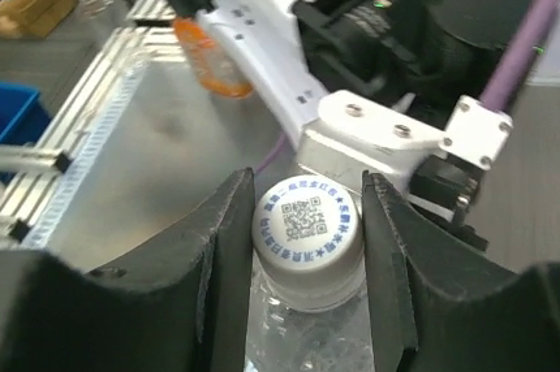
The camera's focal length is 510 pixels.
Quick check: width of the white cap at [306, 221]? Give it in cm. Around 2.7 centimeters across.
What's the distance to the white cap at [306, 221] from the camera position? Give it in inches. That's 5.2 inches.
